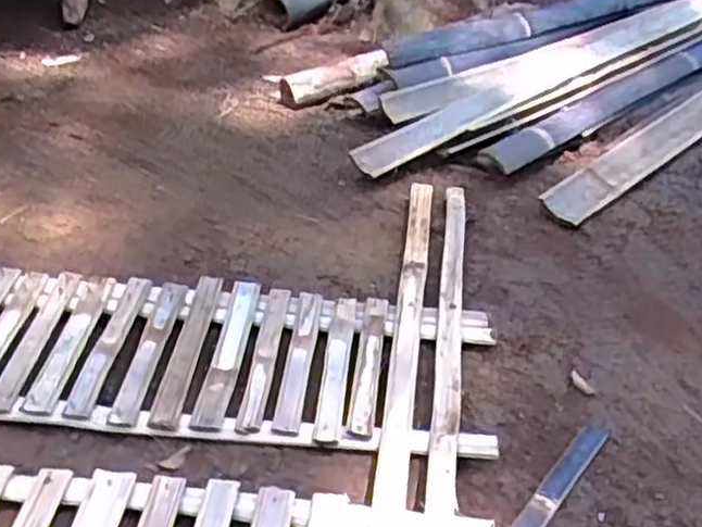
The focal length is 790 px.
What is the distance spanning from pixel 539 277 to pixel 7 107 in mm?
937

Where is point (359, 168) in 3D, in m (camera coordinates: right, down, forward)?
(0.012, -0.136, 1.150)

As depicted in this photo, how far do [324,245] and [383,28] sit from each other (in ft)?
2.649

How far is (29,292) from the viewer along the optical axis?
906 millimetres

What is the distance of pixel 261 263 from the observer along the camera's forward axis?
101.0 cm

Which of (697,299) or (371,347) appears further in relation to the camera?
(697,299)

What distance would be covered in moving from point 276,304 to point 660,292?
484mm

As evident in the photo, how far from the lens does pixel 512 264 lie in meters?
1.013

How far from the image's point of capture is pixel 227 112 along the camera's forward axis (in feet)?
4.517

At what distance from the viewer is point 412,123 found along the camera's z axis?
1215mm

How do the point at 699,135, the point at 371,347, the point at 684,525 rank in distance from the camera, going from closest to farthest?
the point at 684,525
the point at 371,347
the point at 699,135

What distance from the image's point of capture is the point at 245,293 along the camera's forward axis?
0.919m

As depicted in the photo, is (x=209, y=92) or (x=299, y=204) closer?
(x=299, y=204)

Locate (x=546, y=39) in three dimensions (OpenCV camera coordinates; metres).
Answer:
(0.342, -0.392, 1.396)

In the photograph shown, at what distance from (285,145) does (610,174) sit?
49.8 centimetres

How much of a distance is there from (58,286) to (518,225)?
599 mm

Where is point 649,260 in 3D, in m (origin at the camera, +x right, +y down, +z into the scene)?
(0.393, -0.004, 1.037)

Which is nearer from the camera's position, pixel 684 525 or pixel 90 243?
pixel 684 525

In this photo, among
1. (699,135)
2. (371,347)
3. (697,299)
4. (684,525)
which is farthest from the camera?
(699,135)

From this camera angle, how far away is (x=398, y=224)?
41.70 inches

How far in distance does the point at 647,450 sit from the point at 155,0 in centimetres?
172.1

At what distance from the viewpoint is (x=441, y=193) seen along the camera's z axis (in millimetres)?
1121

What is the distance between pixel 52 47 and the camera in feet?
5.293
